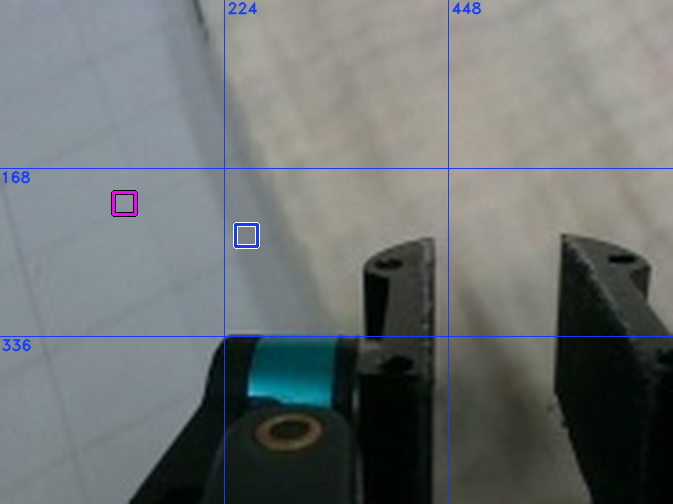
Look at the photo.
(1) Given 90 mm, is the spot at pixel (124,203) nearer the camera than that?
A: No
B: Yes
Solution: A: No
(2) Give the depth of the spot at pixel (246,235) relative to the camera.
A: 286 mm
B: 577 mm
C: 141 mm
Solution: C: 141 mm
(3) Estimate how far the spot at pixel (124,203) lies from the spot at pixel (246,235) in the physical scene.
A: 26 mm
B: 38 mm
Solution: A: 26 mm
